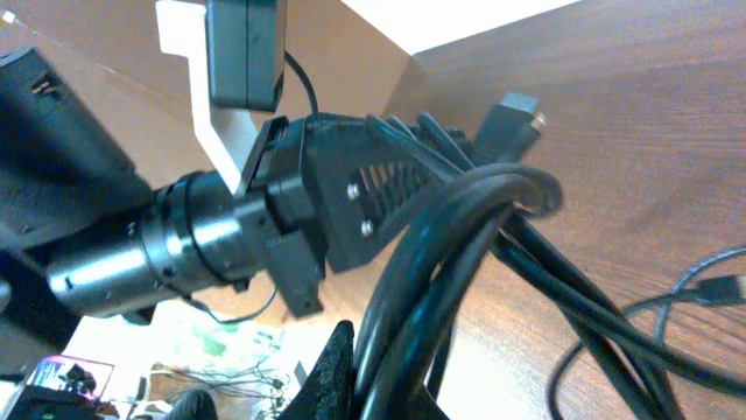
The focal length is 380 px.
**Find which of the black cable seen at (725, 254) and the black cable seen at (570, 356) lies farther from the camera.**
the black cable seen at (570, 356)

